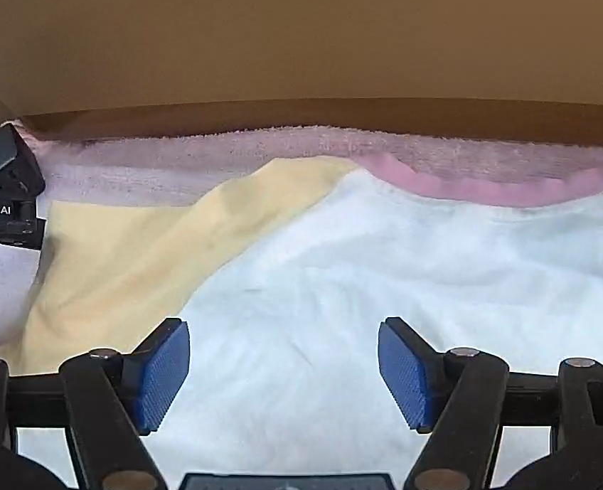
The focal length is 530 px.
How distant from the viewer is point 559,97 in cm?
18.5

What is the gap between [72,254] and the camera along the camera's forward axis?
0.27 meters

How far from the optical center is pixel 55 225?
0.28 m

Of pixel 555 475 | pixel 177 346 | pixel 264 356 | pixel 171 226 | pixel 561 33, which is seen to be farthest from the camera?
pixel 171 226

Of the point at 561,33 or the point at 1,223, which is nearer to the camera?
the point at 561,33

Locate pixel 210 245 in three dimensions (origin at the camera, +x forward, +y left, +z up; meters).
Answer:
(0.239, 0.041, 0.000)

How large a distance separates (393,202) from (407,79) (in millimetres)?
51

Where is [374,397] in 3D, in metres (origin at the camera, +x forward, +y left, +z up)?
(0.173, -0.024, -0.051)

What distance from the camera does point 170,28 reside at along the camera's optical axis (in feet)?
0.74

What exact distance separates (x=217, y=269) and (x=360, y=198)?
69 mm

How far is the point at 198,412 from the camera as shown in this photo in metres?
0.19

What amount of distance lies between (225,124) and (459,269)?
0.486 ft

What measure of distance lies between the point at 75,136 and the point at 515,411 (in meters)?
0.34

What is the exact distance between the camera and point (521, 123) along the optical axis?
204 mm

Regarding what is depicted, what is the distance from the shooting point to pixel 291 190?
0.779 ft

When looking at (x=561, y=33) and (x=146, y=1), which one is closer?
(x=561, y=33)

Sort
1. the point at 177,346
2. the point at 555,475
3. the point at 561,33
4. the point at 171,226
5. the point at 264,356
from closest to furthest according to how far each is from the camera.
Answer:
the point at 555,475, the point at 177,346, the point at 561,33, the point at 264,356, the point at 171,226

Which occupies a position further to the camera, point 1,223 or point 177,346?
point 1,223

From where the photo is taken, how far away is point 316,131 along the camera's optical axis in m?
0.25

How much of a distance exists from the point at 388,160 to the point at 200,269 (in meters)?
0.10

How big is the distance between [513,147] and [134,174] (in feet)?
0.67

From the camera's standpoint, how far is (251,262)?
0.746 ft

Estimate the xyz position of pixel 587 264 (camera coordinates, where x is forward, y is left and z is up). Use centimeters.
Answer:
(17.5, -10.4, -0.8)
